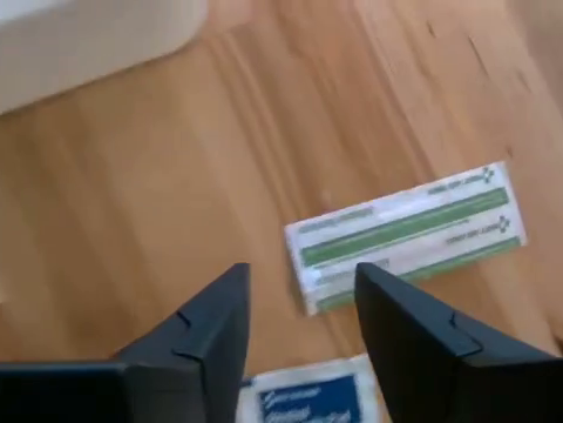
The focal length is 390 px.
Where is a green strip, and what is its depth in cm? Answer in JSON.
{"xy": [402, 232], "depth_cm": 14.4}
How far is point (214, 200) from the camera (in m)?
0.14
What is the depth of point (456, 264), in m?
0.14
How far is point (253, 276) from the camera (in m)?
0.14
